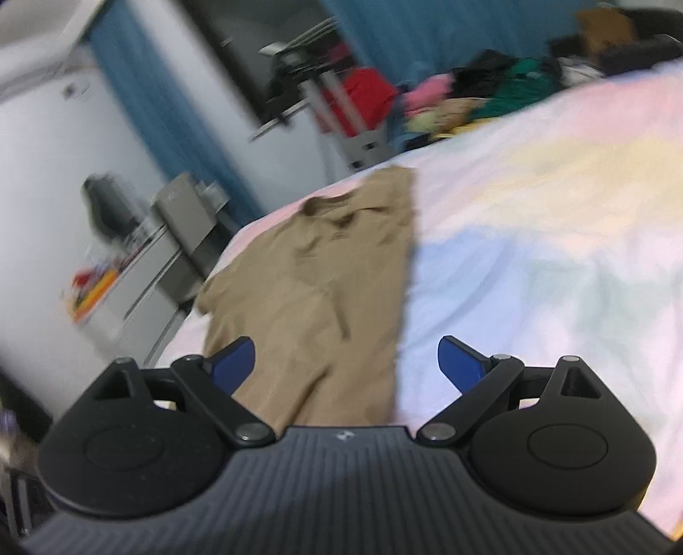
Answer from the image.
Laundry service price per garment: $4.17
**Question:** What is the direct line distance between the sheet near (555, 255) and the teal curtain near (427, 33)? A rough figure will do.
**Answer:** 146 cm

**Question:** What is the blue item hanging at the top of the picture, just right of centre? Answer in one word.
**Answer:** curtain

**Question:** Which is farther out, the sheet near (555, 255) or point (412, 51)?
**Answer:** It would be point (412, 51).

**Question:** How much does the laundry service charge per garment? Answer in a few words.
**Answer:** $4.17 per garment

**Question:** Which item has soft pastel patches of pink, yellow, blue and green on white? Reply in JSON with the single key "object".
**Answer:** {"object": "bed sheet"}

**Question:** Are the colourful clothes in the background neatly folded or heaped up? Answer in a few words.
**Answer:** heaped up

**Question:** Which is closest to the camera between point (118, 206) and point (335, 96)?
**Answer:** Should be point (335, 96).

